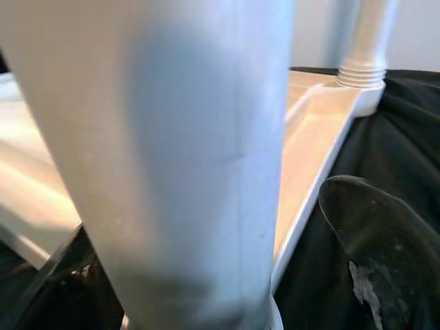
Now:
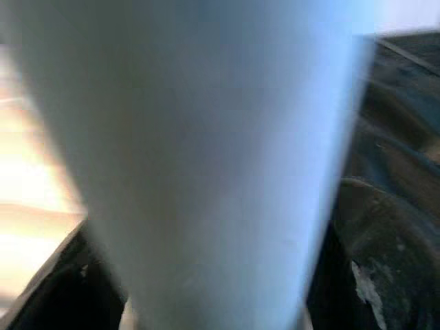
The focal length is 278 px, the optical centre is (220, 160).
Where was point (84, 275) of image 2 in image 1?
on the gripper
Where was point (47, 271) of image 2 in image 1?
on the gripper
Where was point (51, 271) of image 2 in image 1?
on the gripper
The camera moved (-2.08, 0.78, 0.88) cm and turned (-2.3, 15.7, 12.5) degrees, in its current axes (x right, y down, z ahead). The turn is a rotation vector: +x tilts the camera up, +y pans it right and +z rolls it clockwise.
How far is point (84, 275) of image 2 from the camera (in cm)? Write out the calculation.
Match in image 1: it moves with the camera, so can't triangulate
Estimated depth ≈ 6.3 cm
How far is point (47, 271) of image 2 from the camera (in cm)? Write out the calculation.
Match in image 1: it moves with the camera, so can't triangulate
Estimated depth ≈ 6.3 cm
